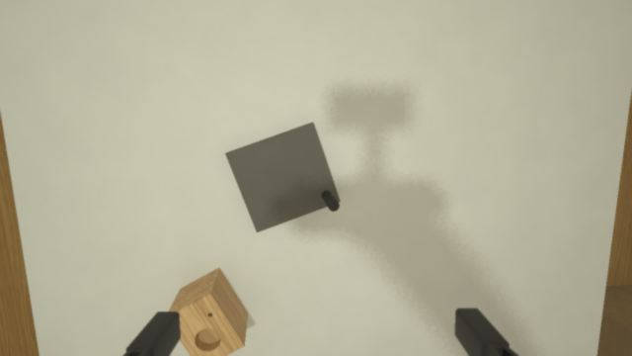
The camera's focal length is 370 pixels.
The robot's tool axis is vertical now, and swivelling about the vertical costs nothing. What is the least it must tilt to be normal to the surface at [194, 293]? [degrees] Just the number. 90
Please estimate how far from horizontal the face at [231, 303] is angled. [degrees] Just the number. 90
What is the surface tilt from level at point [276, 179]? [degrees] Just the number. 0
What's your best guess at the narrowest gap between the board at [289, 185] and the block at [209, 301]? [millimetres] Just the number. 70
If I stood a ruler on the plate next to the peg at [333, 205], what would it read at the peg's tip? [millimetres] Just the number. 56
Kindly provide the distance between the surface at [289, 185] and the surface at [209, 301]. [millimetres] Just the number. 165
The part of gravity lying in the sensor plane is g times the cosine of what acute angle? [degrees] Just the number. 78
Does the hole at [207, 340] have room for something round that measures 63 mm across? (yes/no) No.
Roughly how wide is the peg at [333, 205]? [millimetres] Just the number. 13
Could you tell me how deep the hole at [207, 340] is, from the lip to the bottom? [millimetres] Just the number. 15
